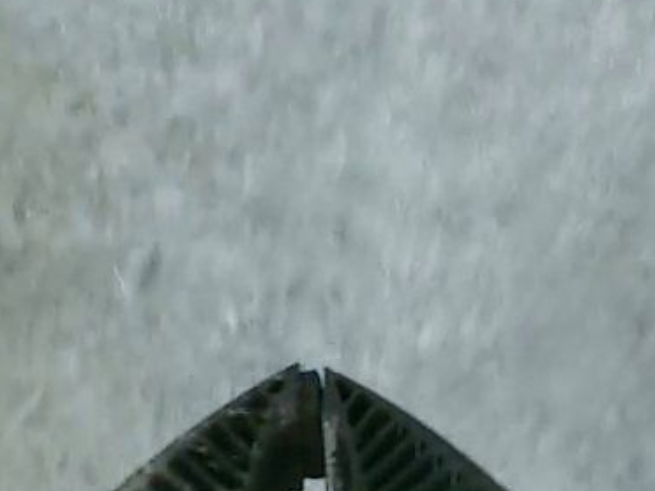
Relative to the camera, pixel (184,195) sits at a depth of 24.9 centimeters.
Seen from the camera, pixel (512,317) lies at a depth of 25.8 centimeters.
The distance from the camera to pixel (339,163) is 25.5 centimeters.
Pixel (408,75) has a depth from the camera of 26.0 centimeters.
For pixel (624,465) versus pixel (429,438), closer to the camera is pixel (429,438).
The camera sees pixel (567,440) at a depth of 25.8 centimeters.
The real-world distance between pixel (184,195) and pixel (624,465) is approximately 16.7 centimeters.
Measured point to point, pixel (429,438) and pixel (567,440) are 16.0 centimeters apart.
